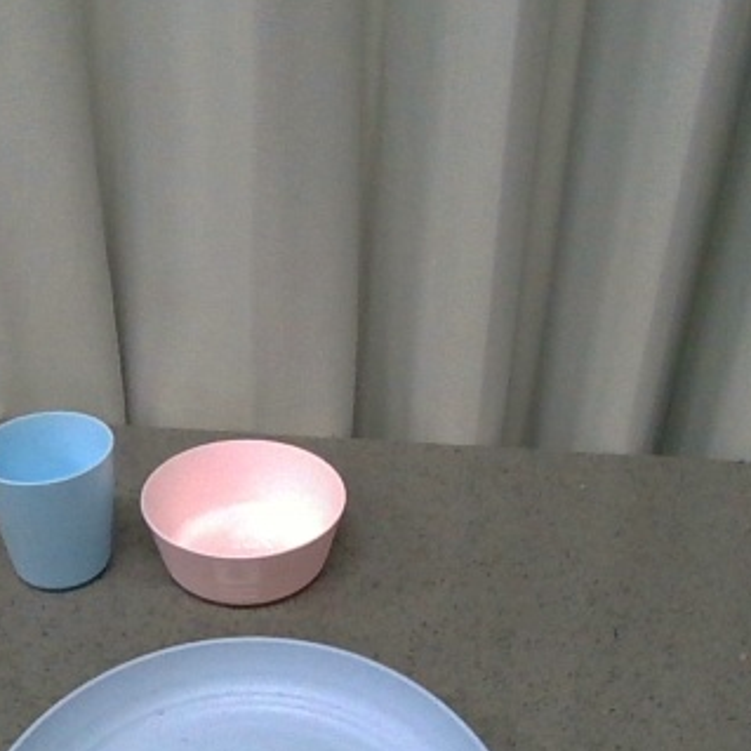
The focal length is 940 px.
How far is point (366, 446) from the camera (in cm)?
69.6
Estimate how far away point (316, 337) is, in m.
0.663
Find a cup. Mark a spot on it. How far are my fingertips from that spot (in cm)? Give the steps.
Where the fingertips would meet: at (350, 648), depth ≈ 10.0 cm
Cup: at (57, 490), depth ≈ 50.4 cm
Forward = object depth − fingertip depth = 50.4 − 10.0 = 40.4 cm
Right of the fingertips ≈ -12.5 cm
Down from the fingertips ≈ 0.6 cm
Straight-line distance = √(forward² + right² + down²) = √(40.4² + (-12.5)² + 0.6²) = 42.3 cm
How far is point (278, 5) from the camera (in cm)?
54.1
